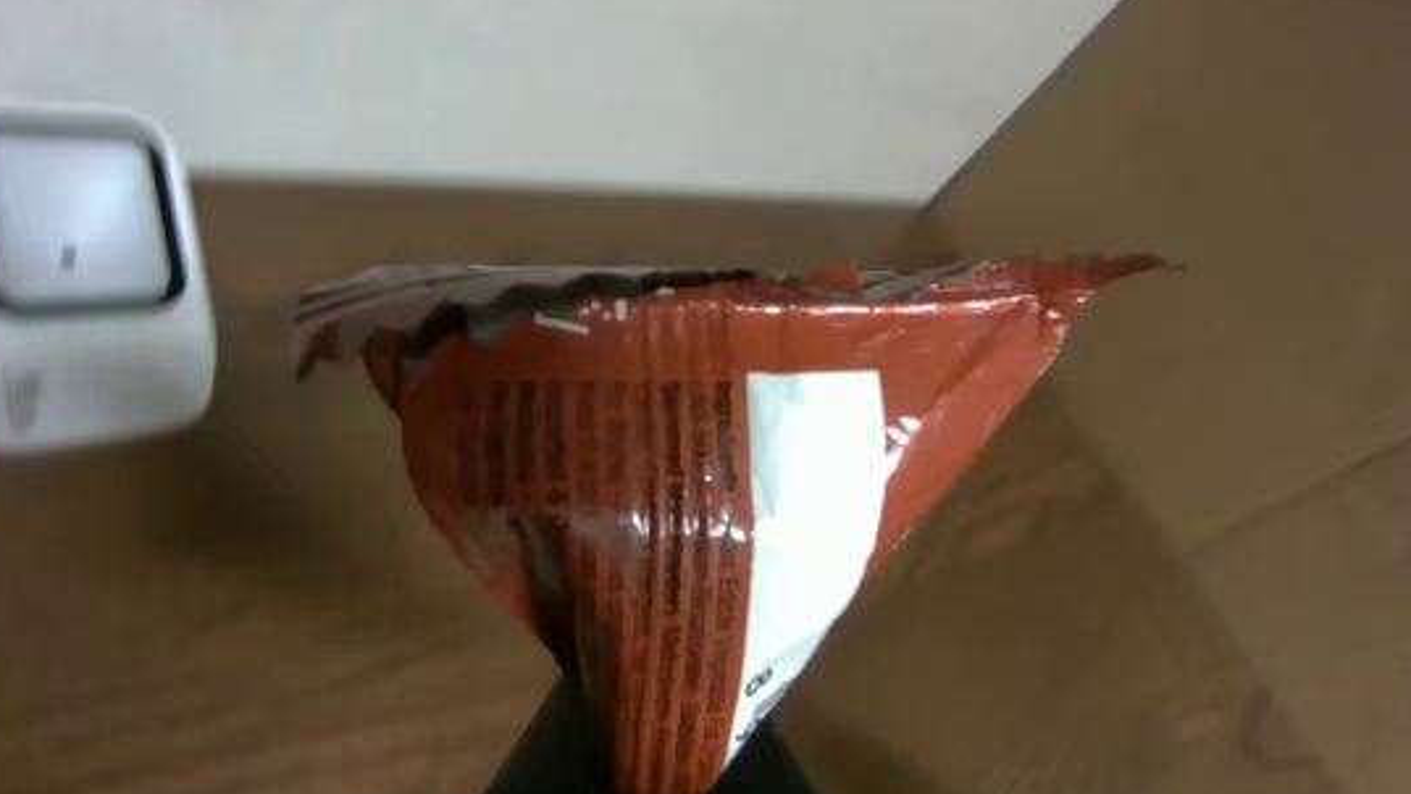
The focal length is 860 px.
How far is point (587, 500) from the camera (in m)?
0.066
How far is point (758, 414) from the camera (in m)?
0.068
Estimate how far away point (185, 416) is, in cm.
38.1
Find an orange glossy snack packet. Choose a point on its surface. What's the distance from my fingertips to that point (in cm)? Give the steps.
Where the fingertips would meet: pixel (633, 677), depth: about 9.5 cm
Orange glossy snack packet: pixel (692, 435), depth: about 6.7 cm
Ahead = object depth - fingertip depth = 6.7 - 9.5 = -2.8 cm
Right of the fingertips: about 0.5 cm
Down from the fingertips: about -2.9 cm
Distance = sqrt(ahead^2 + right^2 + down^2) = sqrt((-2.8)^2 + 0.5^2 + (-2.9)^2) = 4.1 cm
